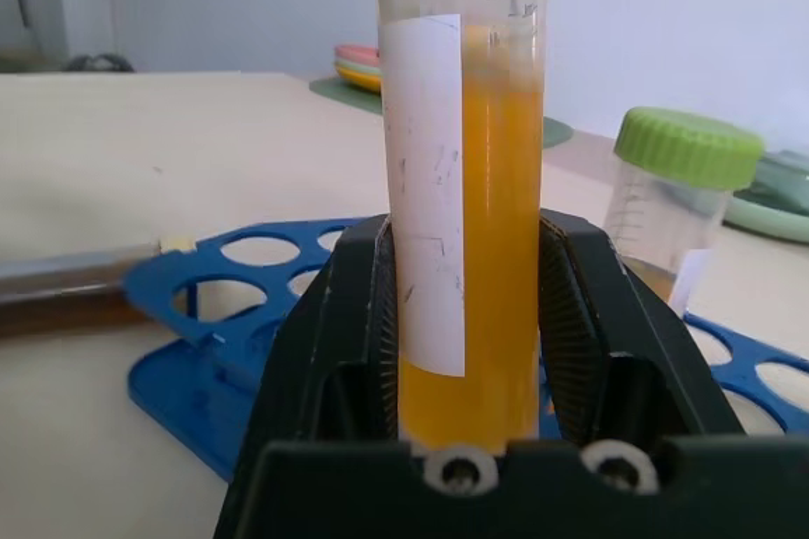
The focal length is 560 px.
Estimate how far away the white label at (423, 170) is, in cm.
9.0
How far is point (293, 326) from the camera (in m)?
0.071
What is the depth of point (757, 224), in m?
0.419
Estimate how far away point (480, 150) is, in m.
0.085
